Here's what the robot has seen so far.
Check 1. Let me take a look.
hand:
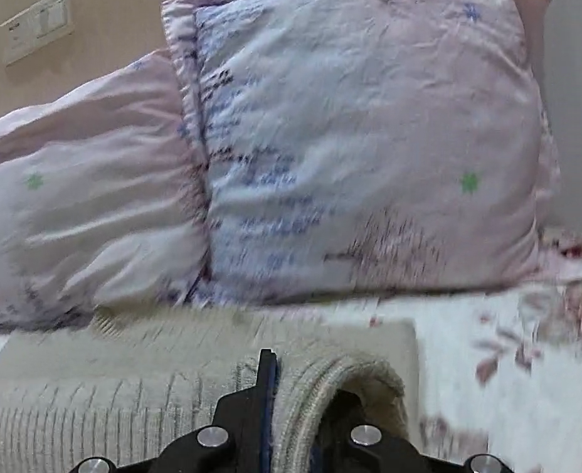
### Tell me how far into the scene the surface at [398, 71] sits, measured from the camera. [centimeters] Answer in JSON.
{"value_cm": 36.0}

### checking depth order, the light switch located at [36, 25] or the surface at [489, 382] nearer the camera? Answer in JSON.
{"value": "surface at [489, 382]"}

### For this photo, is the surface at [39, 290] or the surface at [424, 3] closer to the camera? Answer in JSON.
{"value": "surface at [424, 3]"}

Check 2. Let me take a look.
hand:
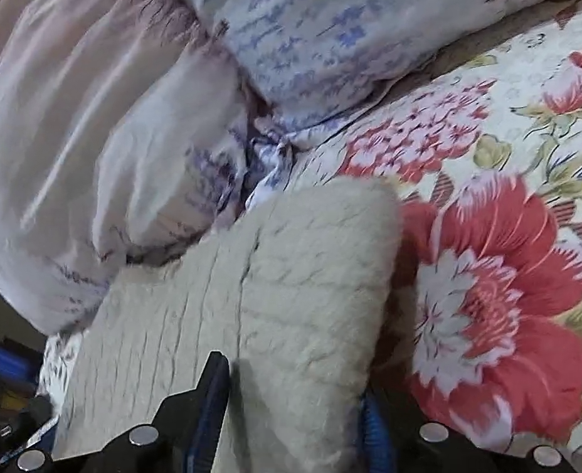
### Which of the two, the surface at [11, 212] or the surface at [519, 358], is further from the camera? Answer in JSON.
{"value": "surface at [11, 212]"}

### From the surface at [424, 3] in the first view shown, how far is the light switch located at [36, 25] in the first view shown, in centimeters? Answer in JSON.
{"value_cm": 55.7}

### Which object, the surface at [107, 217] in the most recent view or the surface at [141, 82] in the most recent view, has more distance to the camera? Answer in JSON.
{"value": "surface at [107, 217] in the most recent view"}

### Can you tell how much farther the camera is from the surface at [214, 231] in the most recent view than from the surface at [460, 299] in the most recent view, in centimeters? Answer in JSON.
{"value_cm": 15.6}

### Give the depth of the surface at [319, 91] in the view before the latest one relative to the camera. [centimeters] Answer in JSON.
{"value_cm": 37.8}

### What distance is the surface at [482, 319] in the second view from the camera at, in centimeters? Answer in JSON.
{"value_cm": 12.4}

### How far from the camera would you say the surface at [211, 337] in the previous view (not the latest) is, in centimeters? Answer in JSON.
{"value_cm": 39.4}

